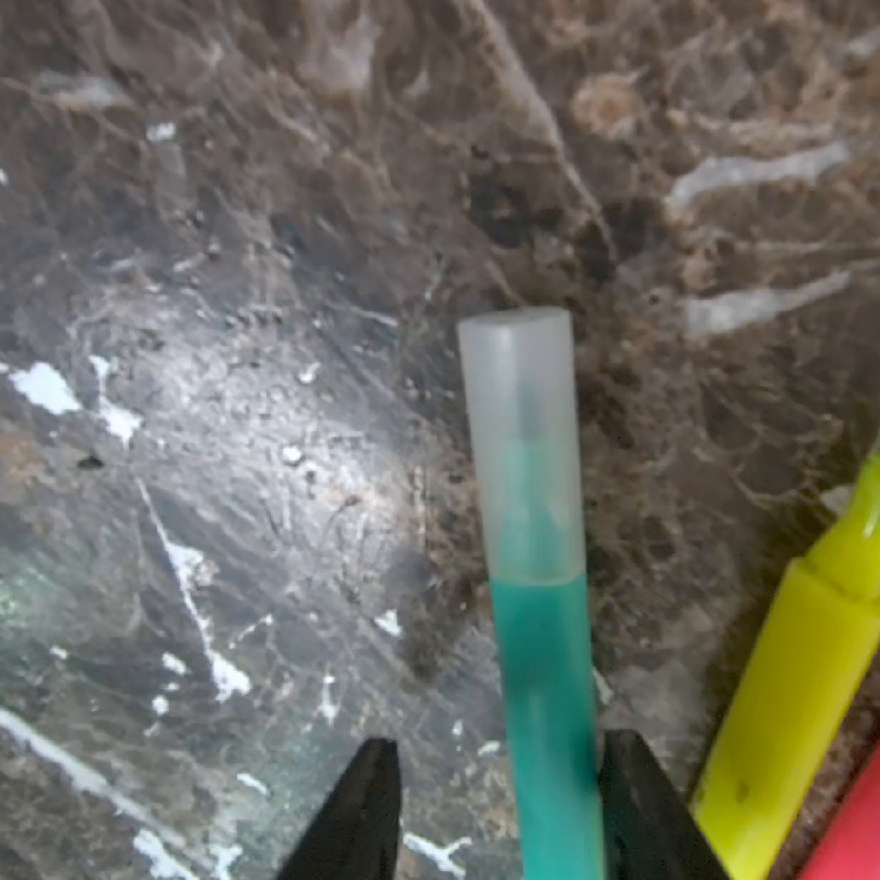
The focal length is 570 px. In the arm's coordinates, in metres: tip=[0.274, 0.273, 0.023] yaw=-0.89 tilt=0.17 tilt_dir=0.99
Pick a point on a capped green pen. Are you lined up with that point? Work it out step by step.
Capped green pen: pixel (545, 659)
Where the gripper would land: (502, 763)
Error right in the picture ≈ 0.006 m
Error up in the picture ≈ 0.021 m
Picture right, in the arm's axes = (cos(yaw), sin(yaw)) = (cos(-0.89), sin(-0.89)) = (0.629, -0.777)
Picture up, in the arm's axes = (-sin(yaw), cos(yaw)) = (0.777, 0.629)
Move = error right × picture right + error up × picture up = 0.006 × (0.629, -0.777) + 0.021 × (0.777, 0.629) = (0.020, 0.009) m
Target = tip + move = (0.274, 0.273) + (0.020, 0.009) = (0.294, 0.282) m
Distance to move = √(0.020² + 0.009²) = 0.022 m
Lined up (within 0.02 m)? 0.022 ≥ 0.02, so no
